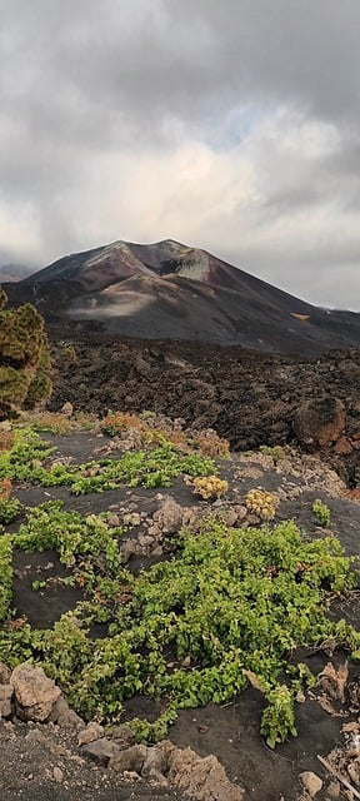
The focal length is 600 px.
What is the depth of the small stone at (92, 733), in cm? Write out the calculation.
Endpoints: (77, 741), (103, 728)
True size: about 22.4 cm
Size in pixels = sqrt((103 - 77)^2 + (741 - 728)^2) = 29 px
Distance from the camera = focal length * true size / size in pixels = 600 * 22.4 / 29 = 463.4 cm
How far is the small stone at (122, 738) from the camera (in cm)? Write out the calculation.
Endpoints: (123, 724), (123, 747)
True size: about 18.4 cm
Size in pixels = 747 - 724 = 23 px
Distance from the camera = focal length * true size / size in pixels = 600 * 18.4 / 23 = 480.0 cm
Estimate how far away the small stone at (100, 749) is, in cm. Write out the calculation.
Endpoints: (84, 744), (111, 760)
True size: about 23.7 cm
Size in pixels = sqrt((111 - 84)^2 + (760 - 744)^2) = 31 px
Distance from the camera = focal length * true size / size in pixels = 600 * 23.7 / 31 = 458.7 cm
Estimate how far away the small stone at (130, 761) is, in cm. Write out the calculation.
Endpoints: (111, 759), (146, 759)
True size: about 25.0 cm
Size in pixels = 146 - 111 = 35 px
Distance from the camera = focal length * true size / size in pixels = 600 * 25.0 / 35 = 428.6 cm
